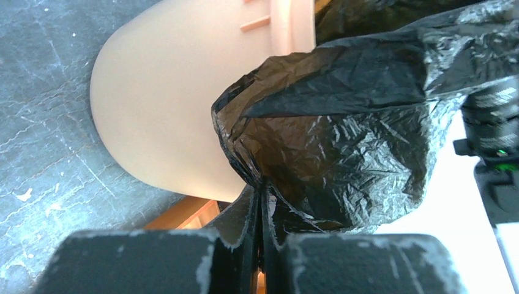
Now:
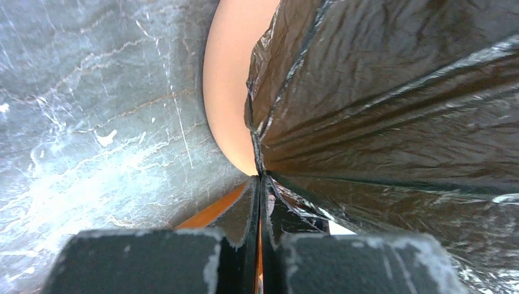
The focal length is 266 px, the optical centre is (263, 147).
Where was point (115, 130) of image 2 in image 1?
[30, 188]
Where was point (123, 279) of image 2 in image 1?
on the gripper
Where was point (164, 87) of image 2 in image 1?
[63, 150]
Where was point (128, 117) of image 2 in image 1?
[39, 177]
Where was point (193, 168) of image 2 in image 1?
[117, 198]
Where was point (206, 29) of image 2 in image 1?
[86, 101]
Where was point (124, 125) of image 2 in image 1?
[37, 183]
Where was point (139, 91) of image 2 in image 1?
[42, 158]
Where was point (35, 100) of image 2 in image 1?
out of view
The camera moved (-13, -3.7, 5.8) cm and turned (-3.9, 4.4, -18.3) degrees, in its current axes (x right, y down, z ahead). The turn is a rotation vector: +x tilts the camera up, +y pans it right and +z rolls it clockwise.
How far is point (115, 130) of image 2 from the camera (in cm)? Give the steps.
In image 1: (30, 188)
Lens distortion: small
Without the rotation = (30, 188) rotated by (3.9, -4.4, 18.3) degrees = (-7, 88)
Parallax in x = -7 - 115 = -122 px
Pixels from centre = -7 - 263 = -270 px
Depth = (focal length * move right - pixels from centre * move ahead) / parallax = (266 * (-13) - (-270) * 5.8) / (-122) = (-3458 - (-1566)) / (-122) = -1892 / (-122) = 15.5 cm
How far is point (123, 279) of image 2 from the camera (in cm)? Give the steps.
In image 1: it moves with the camera, so can't triangulate
Depth: about 3.0 cm
